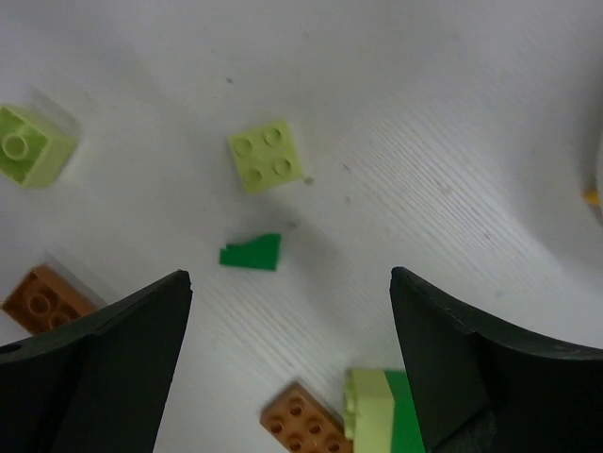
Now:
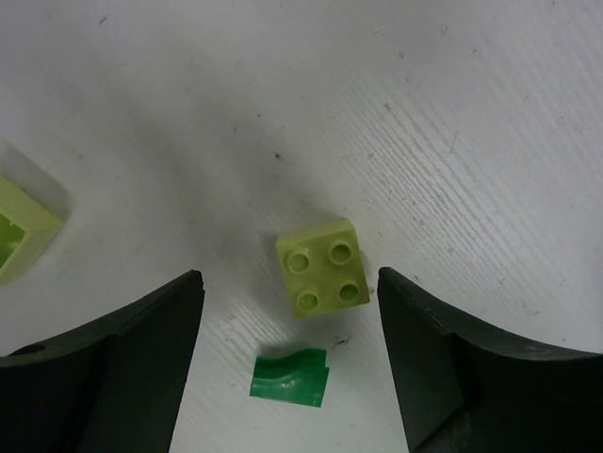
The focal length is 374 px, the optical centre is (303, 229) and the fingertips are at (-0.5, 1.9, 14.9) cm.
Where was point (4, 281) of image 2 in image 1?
[29, 187]
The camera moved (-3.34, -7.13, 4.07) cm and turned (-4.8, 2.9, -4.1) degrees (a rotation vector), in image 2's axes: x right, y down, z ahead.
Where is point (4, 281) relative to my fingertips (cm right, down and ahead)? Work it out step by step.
Match in image 1: (29, 187)
Lens distortion: small
Corrected for the turn = (29, 187) rotated by (4.8, -2.9, 4.1) degrees = (-1, 131)
Parallax in y = 131 - 281 = -150 px
Pixels from centre = 131 - 229 = -98 px
Depth = (focal length * move down - pixels from centre * move ahead) / parallax = (374 * (-7.13) - (-98) * 4.07) / (-150) = (-2666.62 - (-398.86)) / (-150) = -2267.76 / (-150) = 15.1 cm
Right of the camera ~ -12.3 cm
Down from the camera ~ 2.1 cm
From the fingertips = (right, down, depth) - fingertips = (-12.3, 2.1, 15.1) - (-0.5, 1.9, 14.9) = (-11.8, 0.2, 0.2) cm
Between the fingers? no
